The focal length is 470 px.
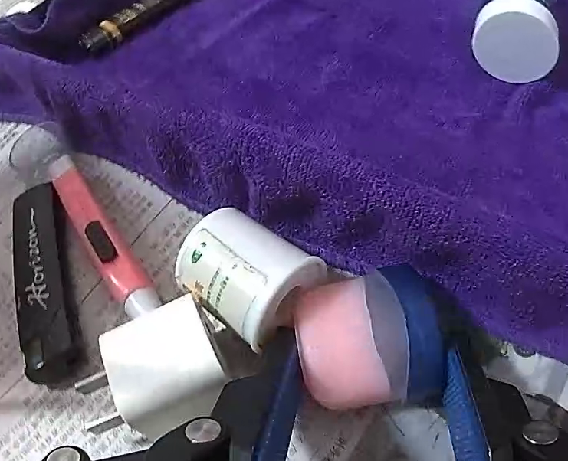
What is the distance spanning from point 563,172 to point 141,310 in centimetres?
14.4

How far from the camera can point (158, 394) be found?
0.340ft

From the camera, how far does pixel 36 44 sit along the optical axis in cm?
21.6

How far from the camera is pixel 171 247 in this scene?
0.515 feet

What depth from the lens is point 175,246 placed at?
0.515ft

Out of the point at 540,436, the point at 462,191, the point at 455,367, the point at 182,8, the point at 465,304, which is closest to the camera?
the point at 540,436

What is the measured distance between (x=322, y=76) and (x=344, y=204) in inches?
3.61

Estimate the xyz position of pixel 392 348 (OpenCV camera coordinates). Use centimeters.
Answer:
(2.5, 2.8, 10.6)

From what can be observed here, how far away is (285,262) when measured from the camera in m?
0.115

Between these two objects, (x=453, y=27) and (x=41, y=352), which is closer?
(x=41, y=352)

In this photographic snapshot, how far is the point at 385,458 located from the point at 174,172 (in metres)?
0.107

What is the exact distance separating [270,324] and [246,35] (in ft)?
0.515

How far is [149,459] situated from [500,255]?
8.5cm

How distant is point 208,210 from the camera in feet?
0.513

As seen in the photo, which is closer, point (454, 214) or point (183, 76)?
point (454, 214)

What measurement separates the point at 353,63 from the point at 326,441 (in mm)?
151

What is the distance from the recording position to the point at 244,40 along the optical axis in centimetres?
21.4

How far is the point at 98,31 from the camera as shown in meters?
0.229

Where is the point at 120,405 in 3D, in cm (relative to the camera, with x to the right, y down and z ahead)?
(-4.0, 4.1, 10.3)

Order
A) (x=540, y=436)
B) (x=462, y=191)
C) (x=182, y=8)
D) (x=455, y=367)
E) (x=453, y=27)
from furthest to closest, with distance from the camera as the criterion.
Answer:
(x=182, y=8), (x=453, y=27), (x=462, y=191), (x=455, y=367), (x=540, y=436)

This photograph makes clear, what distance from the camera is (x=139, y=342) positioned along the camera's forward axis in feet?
0.364

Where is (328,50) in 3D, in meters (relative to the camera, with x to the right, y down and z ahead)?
(0.018, -0.081, 0.201)
